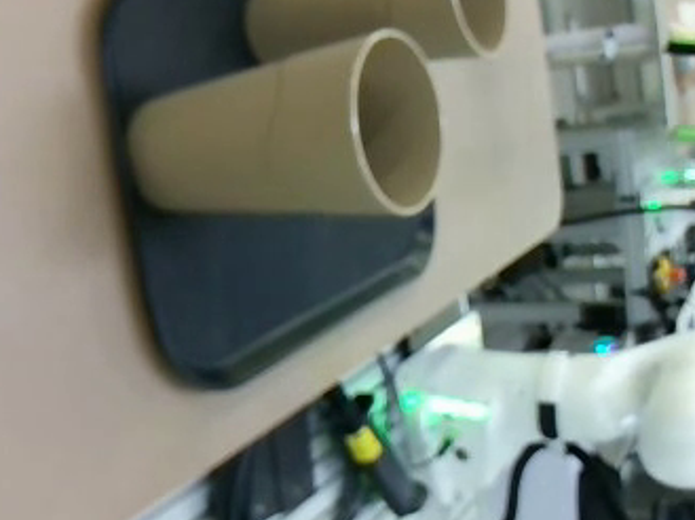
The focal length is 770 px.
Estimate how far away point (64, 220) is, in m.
0.366
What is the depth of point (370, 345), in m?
0.620
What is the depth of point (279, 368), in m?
0.516
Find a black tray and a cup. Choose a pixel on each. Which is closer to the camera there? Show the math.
Black tray: pixel (239, 286), depth ≈ 48.3 cm
Cup: pixel (328, 127), depth ≈ 32.0 cm
Depths: 32.0 < 48.3
Closer to the camera: cup
